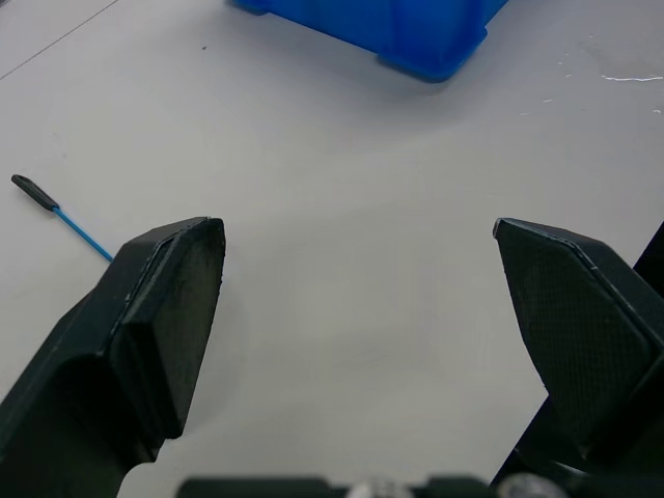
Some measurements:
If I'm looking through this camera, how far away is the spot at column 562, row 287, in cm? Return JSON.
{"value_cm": 7.1}
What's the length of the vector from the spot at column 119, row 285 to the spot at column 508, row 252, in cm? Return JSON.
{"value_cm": 7.9}
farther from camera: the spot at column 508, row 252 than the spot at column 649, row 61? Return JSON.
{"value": false}
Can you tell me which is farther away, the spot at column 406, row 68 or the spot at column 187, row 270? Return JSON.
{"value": "spot at column 406, row 68"}
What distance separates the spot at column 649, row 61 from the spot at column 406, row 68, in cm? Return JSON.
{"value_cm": 14.4}
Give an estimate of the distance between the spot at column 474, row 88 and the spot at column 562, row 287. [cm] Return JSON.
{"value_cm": 21.1}
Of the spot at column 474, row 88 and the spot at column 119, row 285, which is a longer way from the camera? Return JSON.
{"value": "spot at column 474, row 88"}
